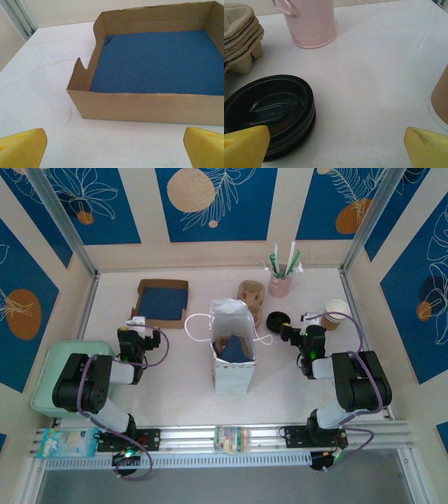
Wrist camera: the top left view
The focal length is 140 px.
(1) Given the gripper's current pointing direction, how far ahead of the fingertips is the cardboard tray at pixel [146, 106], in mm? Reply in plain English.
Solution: Moving straight along its axis, the tool tip reaches the level of the cardboard tray at pixel [146, 106] after 45 mm.
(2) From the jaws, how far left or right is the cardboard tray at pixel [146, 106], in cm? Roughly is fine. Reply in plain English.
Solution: To line the gripper up with the cardboard tray at pixel [146, 106], it needs to move 3 cm right.
